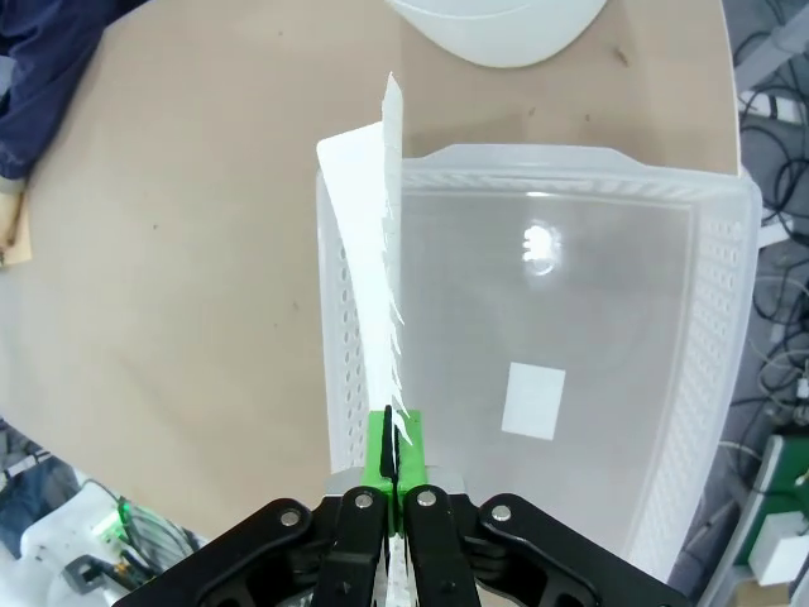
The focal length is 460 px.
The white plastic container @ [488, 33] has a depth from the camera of 21.8 centimeters.
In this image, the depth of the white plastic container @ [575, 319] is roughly 26.5 centimeters.
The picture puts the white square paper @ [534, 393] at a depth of 28.5 centimeters.
